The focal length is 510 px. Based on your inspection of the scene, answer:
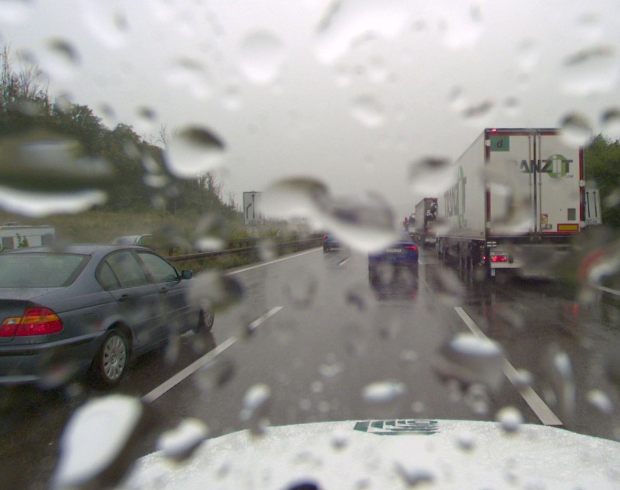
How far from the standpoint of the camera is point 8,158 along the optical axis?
85.0 m

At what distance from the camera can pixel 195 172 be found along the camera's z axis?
31.3 metres

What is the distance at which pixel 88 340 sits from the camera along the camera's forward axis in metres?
4.83

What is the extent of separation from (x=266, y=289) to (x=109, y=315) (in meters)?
27.2

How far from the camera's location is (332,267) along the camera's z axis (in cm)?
3644

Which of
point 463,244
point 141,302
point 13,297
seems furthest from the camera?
point 463,244

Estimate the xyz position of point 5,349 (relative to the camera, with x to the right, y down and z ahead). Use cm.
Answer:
(-227, 77, 439)

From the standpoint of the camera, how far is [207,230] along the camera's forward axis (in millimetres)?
27355

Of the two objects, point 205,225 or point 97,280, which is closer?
point 97,280

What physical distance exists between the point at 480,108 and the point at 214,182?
2141 cm

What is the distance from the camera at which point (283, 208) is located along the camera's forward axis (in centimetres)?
3196

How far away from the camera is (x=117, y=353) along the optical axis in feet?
17.5

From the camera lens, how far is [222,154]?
103 feet

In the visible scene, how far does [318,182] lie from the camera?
31.9m

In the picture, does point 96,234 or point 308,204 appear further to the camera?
point 96,234

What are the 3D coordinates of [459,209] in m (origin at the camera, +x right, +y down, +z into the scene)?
(3.95, -0.92, 12.94)

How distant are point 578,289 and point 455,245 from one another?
18.1 m

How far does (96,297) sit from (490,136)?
10471 mm

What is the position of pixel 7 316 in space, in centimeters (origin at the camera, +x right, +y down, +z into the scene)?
(-228, 53, 443)

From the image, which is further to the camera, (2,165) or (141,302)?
(2,165)

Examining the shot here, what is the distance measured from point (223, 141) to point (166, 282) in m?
25.6

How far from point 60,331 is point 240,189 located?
27541 mm

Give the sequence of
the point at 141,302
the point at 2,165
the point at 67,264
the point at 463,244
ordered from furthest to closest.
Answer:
the point at 2,165
the point at 463,244
the point at 141,302
the point at 67,264
